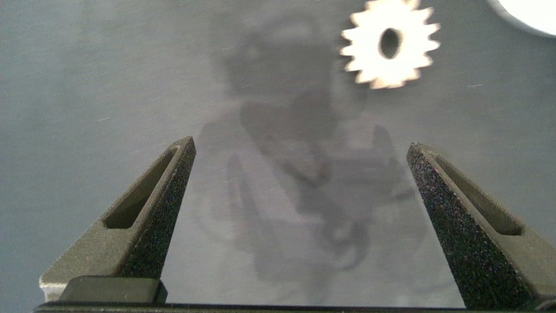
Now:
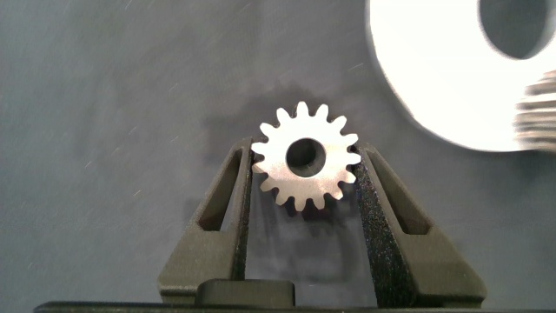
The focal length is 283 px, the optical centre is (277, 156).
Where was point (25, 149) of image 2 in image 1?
[154, 49]
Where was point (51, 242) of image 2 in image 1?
[177, 128]
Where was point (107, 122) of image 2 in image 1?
[219, 22]
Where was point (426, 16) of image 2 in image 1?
out of view
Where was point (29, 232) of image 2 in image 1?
[161, 120]
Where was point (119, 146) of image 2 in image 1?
[229, 44]
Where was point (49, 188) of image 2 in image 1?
[173, 82]
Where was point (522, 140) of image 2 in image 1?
out of view
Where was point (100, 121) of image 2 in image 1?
[213, 21]
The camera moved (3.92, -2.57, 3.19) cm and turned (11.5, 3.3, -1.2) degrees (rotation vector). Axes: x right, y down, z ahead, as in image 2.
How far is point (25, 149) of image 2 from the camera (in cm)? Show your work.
Match in image 1: (154, 49)
Lens distortion: small
Without the rotation = (154, 49) rotated by (-11.5, -3.3, 1.2) degrees = (143, 106)
Parallax in x = 143 − 25 = 118 px
Pixels from centre = 143 − 277 = -134 px
Depth = (focal length × move right − pixels from centre × move ahead) ÷ parallax = (283 × 3.92 − (-134) × 3.19) ÷ 118 = (1109.36 − (-427.46)) ÷ 118 = 1536.82 ÷ 118 = 13.0 cm
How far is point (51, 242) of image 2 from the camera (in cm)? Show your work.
Match in image 1: (177, 128)
Lens distortion: small
Without the rotation = (177, 128) rotated by (-11.5, -3.3, 1.2) degrees = (158, 183)
Parallax in x = 158 − 51 = 107 px
Pixels from centre = 158 − 277 = -119 px
Depth = (focal length × move right − pixels from centre × move ahead) ÷ parallax = (283 × 3.92 − (-119) × 3.19) ÷ 107 = (1109.36 − (-379.61)) ÷ 107 = 1488.97 ÷ 107 = 13.9 cm
